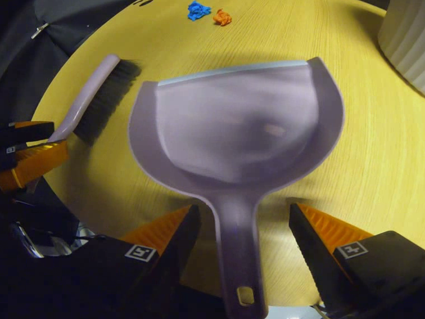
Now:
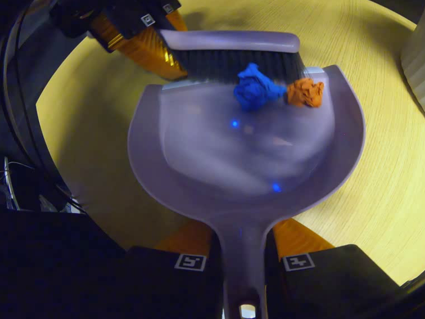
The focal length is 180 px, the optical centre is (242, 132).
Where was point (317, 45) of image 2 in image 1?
[304, 41]
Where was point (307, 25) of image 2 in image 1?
[290, 24]
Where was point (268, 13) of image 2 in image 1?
[251, 17]
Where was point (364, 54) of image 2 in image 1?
[347, 44]
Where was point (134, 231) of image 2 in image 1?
hidden
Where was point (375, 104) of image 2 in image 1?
[368, 86]
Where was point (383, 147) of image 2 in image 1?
[385, 121]
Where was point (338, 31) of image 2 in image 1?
[319, 26]
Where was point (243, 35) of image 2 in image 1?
moved
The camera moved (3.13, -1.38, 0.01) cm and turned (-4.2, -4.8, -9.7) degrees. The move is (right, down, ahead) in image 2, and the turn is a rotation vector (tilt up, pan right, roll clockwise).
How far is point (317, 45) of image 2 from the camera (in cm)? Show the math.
In image 1: (304, 41)
Lens distortion: too large to triangulate
Estimated depth ≈ 19.2 cm
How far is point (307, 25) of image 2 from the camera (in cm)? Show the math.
In image 1: (290, 24)
Lens distortion: too large to triangulate
Estimated depth ≈ 20.7 cm
